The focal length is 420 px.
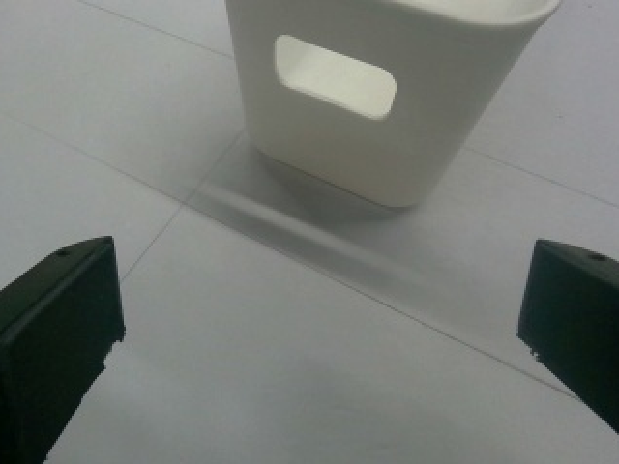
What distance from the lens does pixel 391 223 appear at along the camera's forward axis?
18.6cm

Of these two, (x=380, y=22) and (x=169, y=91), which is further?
(x=169, y=91)

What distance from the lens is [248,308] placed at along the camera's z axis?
0.163 metres

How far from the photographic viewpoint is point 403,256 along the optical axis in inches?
7.03

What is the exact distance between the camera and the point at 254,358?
0.504 feet

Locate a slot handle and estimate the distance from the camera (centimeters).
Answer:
(335,78), 22.3 centimeters

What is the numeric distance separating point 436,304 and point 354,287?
0.032m

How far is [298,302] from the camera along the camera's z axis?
0.165 meters

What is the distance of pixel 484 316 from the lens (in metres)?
0.168

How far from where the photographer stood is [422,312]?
0.167 metres

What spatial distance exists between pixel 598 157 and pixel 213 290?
0.193 metres

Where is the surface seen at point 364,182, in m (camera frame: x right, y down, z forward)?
(0.022, -0.020, 0.175)

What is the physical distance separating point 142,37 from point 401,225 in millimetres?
184

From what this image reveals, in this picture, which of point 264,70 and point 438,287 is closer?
point 264,70

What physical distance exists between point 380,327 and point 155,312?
0.087 meters

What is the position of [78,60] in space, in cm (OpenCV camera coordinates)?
(-12.9, -9.6, 22.5)

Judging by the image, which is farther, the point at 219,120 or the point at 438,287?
the point at 219,120

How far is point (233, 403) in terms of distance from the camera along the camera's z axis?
14.6 cm
